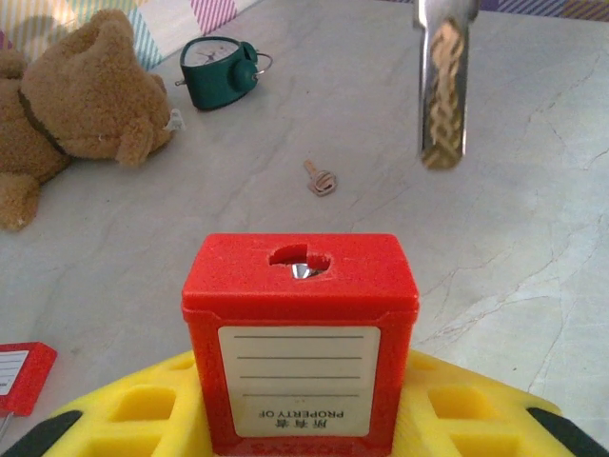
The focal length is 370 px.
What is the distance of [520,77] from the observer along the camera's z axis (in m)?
0.39

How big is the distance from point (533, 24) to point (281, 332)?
56.1 cm

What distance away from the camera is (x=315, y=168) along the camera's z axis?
1.175 feet

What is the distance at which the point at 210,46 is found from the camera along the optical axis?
1.516 ft

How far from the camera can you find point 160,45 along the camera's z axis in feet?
1.94

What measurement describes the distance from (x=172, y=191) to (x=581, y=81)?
0.42 metres

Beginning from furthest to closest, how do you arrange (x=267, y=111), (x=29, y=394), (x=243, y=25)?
(x=243, y=25), (x=267, y=111), (x=29, y=394)

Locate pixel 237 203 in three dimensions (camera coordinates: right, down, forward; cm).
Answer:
(-5.7, -2.5, 34.8)

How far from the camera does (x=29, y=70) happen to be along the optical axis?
38.4cm

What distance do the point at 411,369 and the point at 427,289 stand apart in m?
0.19

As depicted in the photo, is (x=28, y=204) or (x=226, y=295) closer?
(x=226, y=295)

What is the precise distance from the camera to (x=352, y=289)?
0.06 meters

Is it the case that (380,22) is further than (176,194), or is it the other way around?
(380,22)

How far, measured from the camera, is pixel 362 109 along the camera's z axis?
40.7 cm

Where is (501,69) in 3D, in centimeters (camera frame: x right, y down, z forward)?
(22.3, -17.6, 40.7)

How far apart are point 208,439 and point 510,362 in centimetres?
20.5

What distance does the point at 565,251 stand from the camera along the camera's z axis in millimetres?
255

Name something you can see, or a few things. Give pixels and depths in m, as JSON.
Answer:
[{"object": "red padlock", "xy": [300, 324], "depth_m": 0.061}, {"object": "teddy bear", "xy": [67, 104], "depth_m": 0.362}, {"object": "green clock", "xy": [217, 71], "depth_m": 0.432}, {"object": "key", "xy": [442, 86], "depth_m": 0.058}]
